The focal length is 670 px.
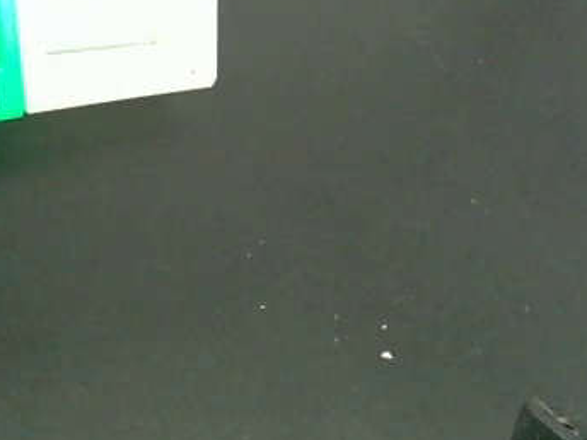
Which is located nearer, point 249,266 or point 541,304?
point 249,266

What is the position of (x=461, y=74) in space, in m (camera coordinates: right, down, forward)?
(0.136, -0.120, 0.572)

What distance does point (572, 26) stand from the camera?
691 mm

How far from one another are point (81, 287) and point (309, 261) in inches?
5.51

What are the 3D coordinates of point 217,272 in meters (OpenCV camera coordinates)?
(-0.044, 0.029, 0.379)

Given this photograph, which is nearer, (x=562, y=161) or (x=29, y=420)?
(x=29, y=420)

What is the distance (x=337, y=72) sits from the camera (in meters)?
0.509

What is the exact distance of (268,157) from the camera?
43.8cm

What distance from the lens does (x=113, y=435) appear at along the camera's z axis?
31.0cm

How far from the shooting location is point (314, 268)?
41.1cm

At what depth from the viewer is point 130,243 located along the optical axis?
1.194 feet

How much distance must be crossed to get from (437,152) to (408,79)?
70 millimetres

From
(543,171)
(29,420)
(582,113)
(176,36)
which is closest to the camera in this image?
(29,420)

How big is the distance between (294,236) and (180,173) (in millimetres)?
80

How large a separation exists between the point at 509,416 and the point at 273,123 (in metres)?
0.233

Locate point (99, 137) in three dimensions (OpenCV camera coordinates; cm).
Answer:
(-11.6, -4.9, 38.9)

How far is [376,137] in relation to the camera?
0.491 meters

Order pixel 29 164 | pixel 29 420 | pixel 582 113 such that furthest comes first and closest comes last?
1. pixel 582 113
2. pixel 29 164
3. pixel 29 420

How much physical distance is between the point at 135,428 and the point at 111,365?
33 mm

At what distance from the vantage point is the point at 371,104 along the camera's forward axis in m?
0.507

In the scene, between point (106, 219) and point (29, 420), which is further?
point (106, 219)

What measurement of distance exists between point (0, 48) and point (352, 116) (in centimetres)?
25.5

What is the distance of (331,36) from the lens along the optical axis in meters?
0.527
